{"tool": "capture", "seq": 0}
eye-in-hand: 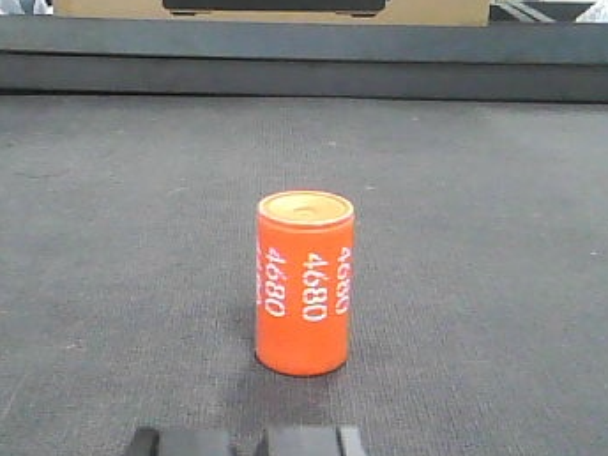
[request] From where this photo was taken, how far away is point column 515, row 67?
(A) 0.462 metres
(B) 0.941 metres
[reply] B
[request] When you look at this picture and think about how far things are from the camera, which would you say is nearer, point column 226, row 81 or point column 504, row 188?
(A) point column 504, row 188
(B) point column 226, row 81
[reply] A
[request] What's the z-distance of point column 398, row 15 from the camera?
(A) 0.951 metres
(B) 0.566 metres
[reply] A
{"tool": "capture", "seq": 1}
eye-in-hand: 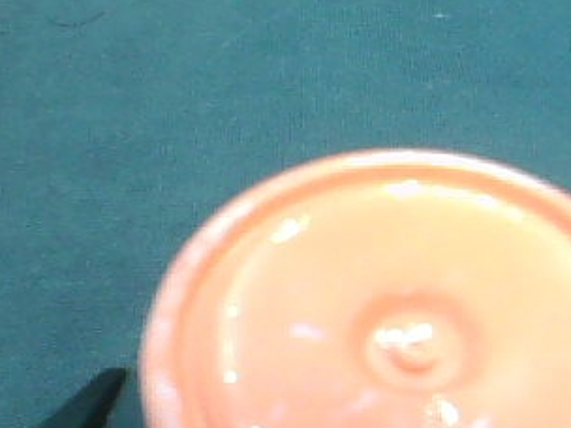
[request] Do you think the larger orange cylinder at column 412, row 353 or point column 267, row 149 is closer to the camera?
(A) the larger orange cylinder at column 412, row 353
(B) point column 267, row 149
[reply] A
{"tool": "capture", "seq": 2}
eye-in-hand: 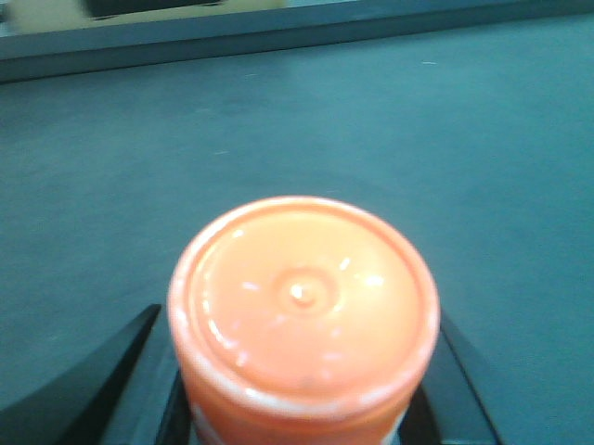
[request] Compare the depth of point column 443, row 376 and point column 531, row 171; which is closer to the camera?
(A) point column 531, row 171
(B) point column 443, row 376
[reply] B
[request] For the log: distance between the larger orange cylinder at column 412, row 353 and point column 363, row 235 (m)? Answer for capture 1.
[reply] 0.014 metres.
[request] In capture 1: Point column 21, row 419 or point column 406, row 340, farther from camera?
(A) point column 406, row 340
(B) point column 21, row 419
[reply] B
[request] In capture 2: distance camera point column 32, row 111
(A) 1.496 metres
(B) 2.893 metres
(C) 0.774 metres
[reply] C
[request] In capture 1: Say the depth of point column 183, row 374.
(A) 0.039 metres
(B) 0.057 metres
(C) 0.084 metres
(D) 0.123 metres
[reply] C
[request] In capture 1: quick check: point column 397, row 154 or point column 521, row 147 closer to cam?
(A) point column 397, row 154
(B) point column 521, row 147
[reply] A
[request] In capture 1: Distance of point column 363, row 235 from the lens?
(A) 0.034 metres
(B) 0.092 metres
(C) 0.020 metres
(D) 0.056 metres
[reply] B
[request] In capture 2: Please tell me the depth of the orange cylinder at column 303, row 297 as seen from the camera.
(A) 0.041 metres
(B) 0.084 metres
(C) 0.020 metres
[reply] B
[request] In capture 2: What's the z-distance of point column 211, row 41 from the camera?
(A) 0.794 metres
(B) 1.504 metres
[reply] A
